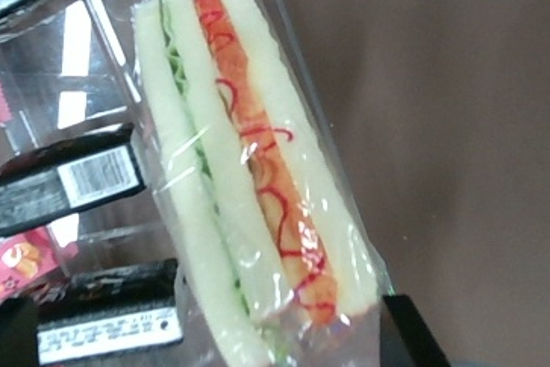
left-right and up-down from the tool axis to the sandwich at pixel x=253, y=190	Right 1.1 cm; up 2.2 cm.
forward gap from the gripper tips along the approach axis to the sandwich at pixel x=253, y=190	2.8 cm.
